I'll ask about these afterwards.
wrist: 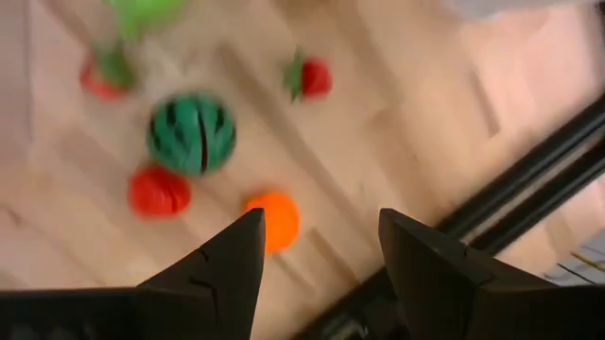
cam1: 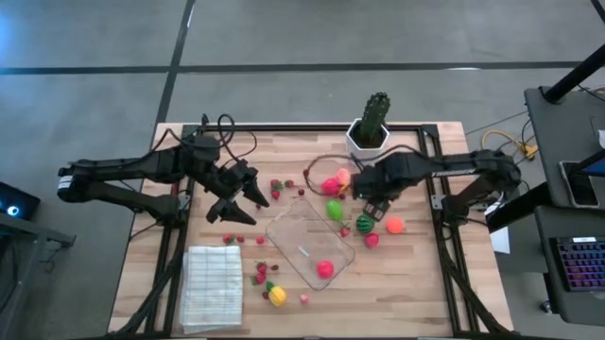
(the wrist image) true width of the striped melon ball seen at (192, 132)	57 mm
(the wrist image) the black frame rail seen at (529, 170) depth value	338 mm
